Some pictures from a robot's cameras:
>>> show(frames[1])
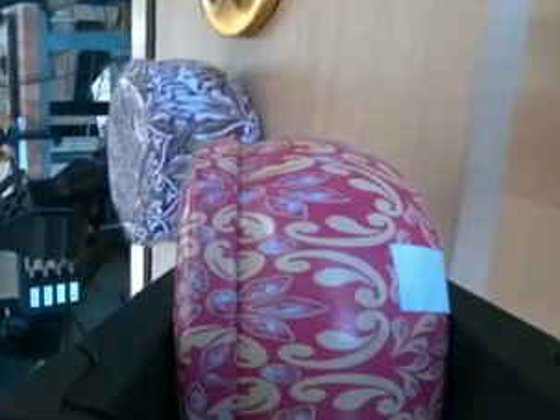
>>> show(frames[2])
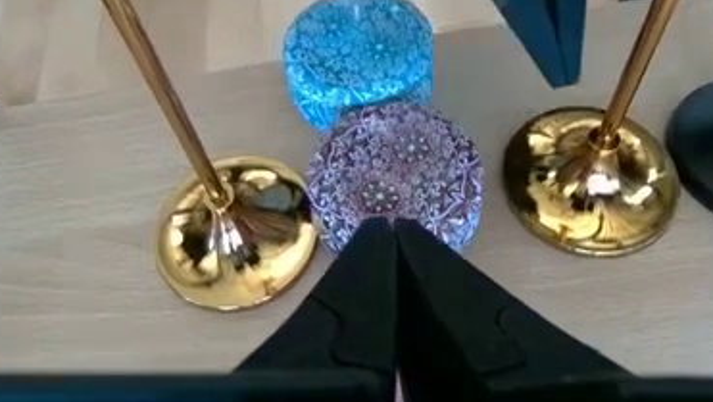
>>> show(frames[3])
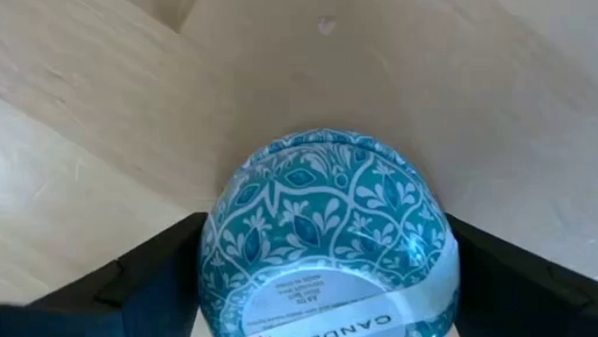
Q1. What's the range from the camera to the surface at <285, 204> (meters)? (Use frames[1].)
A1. 0.083 meters

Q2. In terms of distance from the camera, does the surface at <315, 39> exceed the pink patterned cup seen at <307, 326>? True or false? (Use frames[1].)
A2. True

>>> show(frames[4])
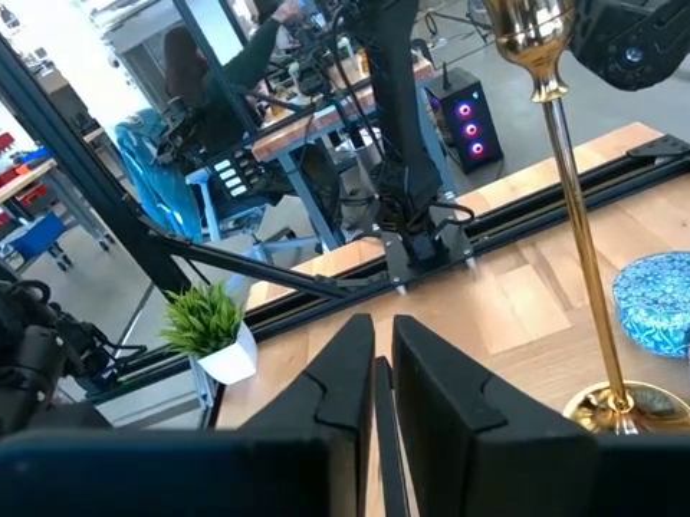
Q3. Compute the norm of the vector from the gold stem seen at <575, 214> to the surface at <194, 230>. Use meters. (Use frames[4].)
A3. 2.400 meters

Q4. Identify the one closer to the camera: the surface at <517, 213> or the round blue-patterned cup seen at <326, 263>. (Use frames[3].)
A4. The round blue-patterned cup seen at <326, 263>

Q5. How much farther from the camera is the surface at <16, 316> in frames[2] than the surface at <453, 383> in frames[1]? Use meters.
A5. 0.160 meters

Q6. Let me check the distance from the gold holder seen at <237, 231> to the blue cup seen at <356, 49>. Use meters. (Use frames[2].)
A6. 0.085 meters

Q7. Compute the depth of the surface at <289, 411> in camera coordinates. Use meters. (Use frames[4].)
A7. 0.063 meters

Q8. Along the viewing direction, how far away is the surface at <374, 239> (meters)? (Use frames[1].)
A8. 0.083 meters

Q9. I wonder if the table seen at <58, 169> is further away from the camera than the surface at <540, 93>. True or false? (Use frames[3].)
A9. True

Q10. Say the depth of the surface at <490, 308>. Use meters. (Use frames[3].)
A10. 0.079 meters

